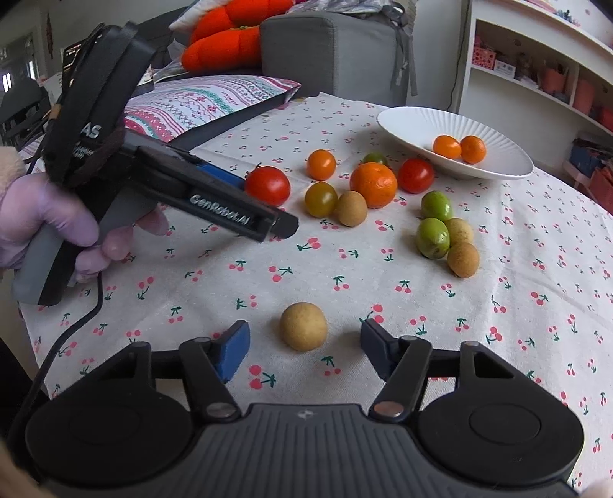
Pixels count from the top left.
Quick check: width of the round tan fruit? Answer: Approx. 2.6 centimetres.
